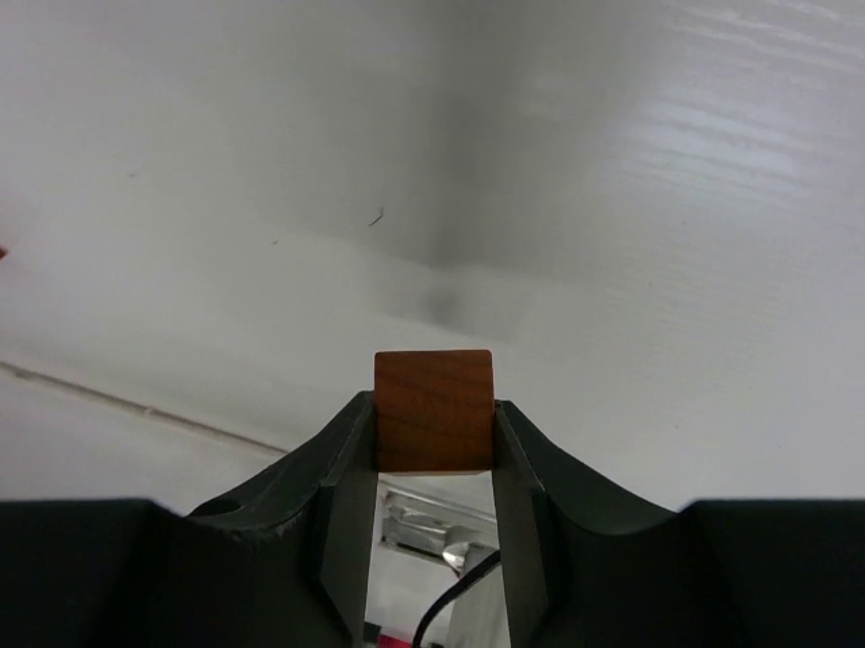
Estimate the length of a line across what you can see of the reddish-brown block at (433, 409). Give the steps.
Physical size ≈ 2.9 cm
Endpoints: (433, 352), (435, 472)
Size in the image = √((435 − 433)² + (472 − 352)²) = 120 px
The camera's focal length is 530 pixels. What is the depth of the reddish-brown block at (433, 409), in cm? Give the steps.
Depth = focal length × physical size ÷ size in the image = 530 × 2.9 ÷ 120 = 12.8 cm
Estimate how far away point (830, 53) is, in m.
0.119
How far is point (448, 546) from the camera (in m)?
0.362
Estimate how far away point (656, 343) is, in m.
0.203
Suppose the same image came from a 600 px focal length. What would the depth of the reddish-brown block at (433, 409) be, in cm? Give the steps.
Depth = focal length × physical size ÷ size in the image = 600 × 2.9 ÷ 120 = 14.5 cm
